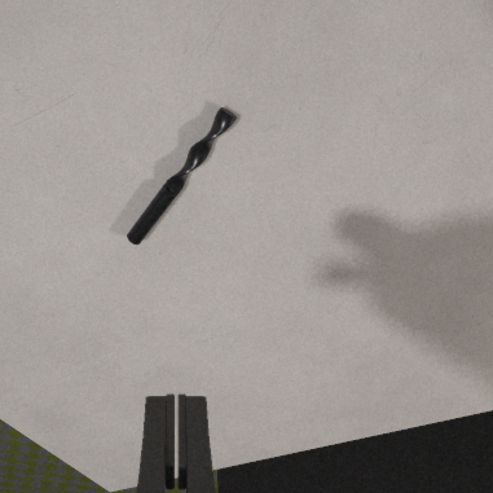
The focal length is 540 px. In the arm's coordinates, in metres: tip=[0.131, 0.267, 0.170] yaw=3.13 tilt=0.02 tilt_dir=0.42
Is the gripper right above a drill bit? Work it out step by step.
Drill bit: pixel (180, 177)
Where the gripper would land: (180, 118)
Offset right in the image ≈ 0.000 m
Offset up in the image ≈ -0.023 m
Image right, in the arm's axes = (cos(yaw), sin(yaw)) = (cos(3.13), sin(3.13)) = (-1.000, 0.012)
Image up, in the arm's axes = (-sin(yaw), cos(yaw)) = (-0.012, -1.000)
Move = offset right × image right + offset up × image up = 0.000 × (-1.000, 0.012) + (-0.023) × (-0.012, -1.000) = (0.000, 0.023) m
New position = tip + move = (0.131, 0.267) + (0.000, 0.023) = (0.131, 0.290) m
Distance to move = √(0.000² + 0.023²) = 0.023 m
Lined up (within 0.02 m)? 0.023 ≥ 0.02, so no
